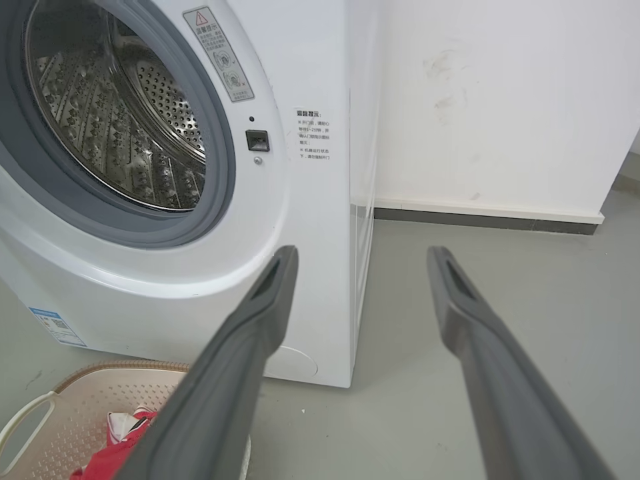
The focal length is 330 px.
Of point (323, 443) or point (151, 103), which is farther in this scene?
point (151, 103)

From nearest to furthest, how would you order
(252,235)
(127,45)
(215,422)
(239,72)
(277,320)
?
(215,422)
(277,320)
(239,72)
(252,235)
(127,45)

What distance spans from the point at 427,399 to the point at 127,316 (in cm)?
54.2

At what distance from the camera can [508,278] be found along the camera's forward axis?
2.637 feet

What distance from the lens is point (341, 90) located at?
279 millimetres

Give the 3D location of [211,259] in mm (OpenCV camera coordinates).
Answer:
(-149, 26, 475)

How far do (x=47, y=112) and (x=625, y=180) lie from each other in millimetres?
1591

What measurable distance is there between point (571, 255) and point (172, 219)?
3.229ft

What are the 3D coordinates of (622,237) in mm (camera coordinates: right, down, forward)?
(915, -9, 888)

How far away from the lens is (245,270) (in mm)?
459

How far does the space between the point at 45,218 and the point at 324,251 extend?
412 millimetres

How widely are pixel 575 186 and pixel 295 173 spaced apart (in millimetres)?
894

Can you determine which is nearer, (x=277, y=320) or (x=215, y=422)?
(x=215, y=422)

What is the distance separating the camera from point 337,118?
0.29 m

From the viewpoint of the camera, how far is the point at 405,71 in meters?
0.78

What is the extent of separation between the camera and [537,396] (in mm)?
58

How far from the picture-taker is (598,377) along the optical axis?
578 millimetres

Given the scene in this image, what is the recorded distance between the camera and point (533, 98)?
0.74 metres

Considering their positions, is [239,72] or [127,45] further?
[127,45]

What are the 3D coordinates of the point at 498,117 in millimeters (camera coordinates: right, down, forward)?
(450, -312, 785)

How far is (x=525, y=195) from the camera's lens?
34.90 inches

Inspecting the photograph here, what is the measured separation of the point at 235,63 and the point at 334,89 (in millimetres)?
98

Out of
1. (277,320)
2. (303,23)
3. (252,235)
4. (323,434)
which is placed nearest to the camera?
(277,320)
